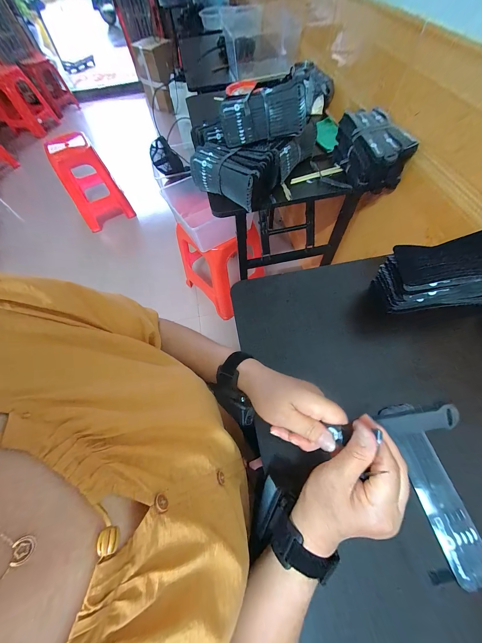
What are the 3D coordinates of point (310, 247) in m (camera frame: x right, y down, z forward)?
(0.254, -0.271, 0.817)

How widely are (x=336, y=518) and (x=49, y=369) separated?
0.919 ft

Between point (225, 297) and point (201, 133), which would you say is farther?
point (225, 297)

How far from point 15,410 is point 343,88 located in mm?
1249

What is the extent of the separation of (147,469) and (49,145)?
5.885ft

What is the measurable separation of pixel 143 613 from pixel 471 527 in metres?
0.396

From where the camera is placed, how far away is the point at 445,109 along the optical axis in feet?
1.476

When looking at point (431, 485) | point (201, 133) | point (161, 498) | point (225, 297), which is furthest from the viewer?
point (225, 297)

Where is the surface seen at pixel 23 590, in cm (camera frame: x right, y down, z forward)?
(-11.4, 14.1, 11.7)

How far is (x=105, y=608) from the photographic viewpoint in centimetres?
13.3

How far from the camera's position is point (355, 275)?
48.0cm

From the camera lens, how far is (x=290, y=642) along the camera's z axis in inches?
8.50

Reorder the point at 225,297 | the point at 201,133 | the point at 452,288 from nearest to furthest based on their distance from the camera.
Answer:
the point at 452,288 < the point at 201,133 < the point at 225,297

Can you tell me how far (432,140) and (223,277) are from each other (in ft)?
2.637

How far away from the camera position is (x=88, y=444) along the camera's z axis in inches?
6.46

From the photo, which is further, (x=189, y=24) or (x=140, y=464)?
(x=189, y=24)

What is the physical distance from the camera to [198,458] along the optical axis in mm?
227

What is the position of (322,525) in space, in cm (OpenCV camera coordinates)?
(7.9, 19.8, 21.8)

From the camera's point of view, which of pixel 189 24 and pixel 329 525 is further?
pixel 189 24

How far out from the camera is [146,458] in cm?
18.9

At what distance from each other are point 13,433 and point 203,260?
121.5 centimetres

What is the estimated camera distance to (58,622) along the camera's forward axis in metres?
0.119

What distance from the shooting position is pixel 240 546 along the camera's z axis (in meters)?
0.220
